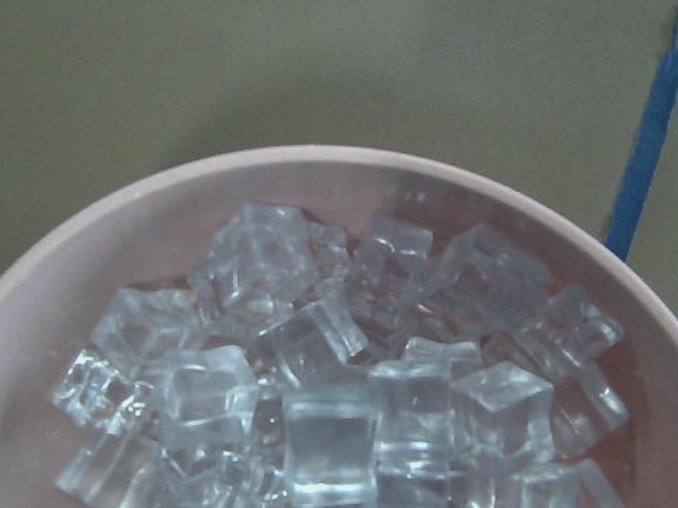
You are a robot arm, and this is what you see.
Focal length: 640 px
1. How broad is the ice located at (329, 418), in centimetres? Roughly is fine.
Roughly 2 cm
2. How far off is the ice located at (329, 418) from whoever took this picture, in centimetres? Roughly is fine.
Roughly 16 cm
